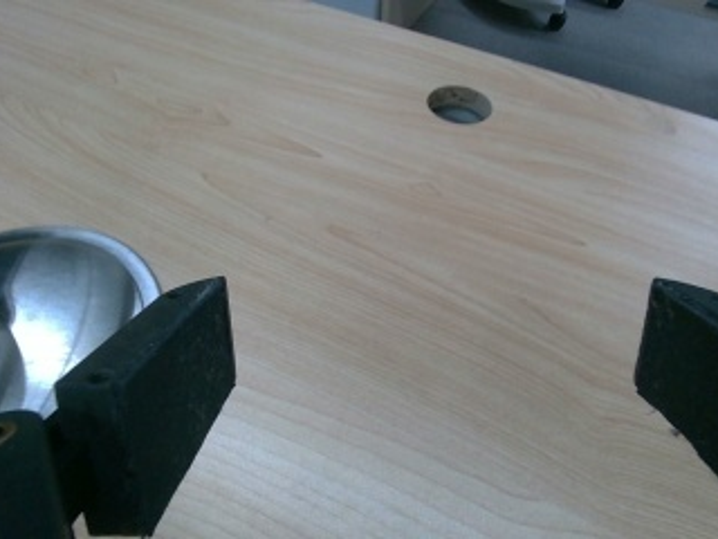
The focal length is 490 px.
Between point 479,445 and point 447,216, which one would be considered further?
point 447,216

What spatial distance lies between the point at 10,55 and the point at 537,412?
1.482 feet

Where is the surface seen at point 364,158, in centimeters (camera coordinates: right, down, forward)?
(0.4, -7.4, 32.5)

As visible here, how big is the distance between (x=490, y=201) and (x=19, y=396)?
26.3 centimetres

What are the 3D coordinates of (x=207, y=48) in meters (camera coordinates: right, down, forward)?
(-0.122, -0.180, 0.404)

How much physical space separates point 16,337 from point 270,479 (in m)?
0.14

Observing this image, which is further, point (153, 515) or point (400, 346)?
point (400, 346)

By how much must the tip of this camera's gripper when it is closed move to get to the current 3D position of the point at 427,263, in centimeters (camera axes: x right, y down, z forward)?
(2.2, -1.0, 16.0)

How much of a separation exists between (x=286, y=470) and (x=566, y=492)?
11.8 cm

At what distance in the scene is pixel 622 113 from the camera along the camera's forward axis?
0.36 metres

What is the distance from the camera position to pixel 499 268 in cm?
27.1

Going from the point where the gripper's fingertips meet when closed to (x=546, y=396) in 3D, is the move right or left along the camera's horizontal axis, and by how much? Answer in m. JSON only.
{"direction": "right", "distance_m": 0.072}

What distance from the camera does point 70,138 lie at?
333mm

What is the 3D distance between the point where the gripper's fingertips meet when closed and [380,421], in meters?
0.12

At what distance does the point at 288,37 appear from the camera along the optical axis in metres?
0.42

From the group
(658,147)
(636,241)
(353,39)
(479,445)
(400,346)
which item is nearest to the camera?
(479,445)

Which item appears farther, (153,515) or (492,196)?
(492,196)

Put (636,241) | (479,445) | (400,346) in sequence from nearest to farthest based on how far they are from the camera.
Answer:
1. (479,445)
2. (400,346)
3. (636,241)

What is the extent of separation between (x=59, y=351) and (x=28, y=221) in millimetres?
99

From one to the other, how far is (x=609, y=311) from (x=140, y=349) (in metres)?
0.25

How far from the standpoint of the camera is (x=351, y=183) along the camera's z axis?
0.31 meters

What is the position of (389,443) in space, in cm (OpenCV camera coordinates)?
(1.4, 7.6, 21.2)

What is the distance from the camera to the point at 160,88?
1.212 ft

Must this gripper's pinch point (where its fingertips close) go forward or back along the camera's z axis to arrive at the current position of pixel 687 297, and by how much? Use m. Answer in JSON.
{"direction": "back", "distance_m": 0.030}

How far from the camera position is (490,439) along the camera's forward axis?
0.700 ft

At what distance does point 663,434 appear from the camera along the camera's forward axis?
0.703 ft

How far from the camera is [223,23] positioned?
431 mm
